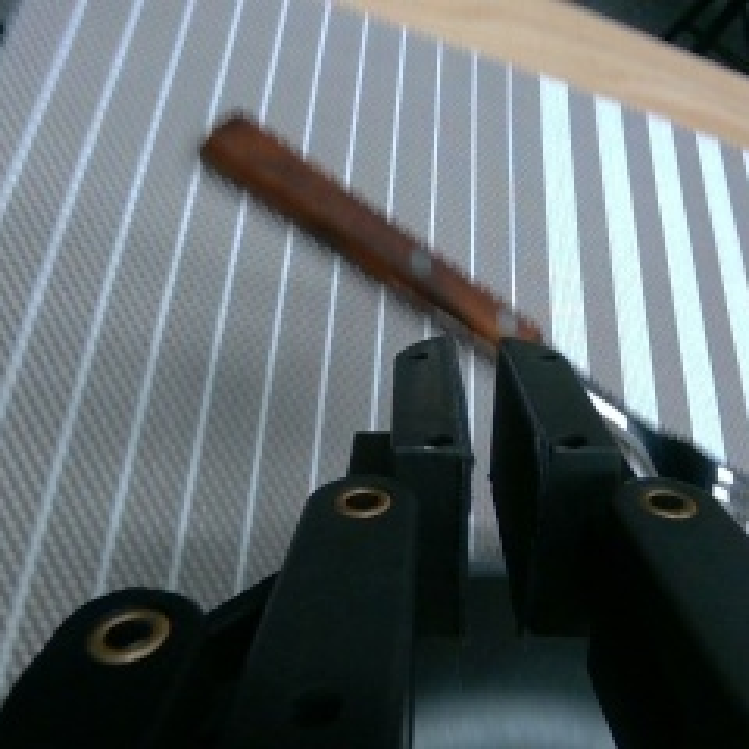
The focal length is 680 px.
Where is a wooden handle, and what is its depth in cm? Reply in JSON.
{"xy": [244, 151], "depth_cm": 14.9}
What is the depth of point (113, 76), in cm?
17.3
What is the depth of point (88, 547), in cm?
12.9
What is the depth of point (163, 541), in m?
0.135
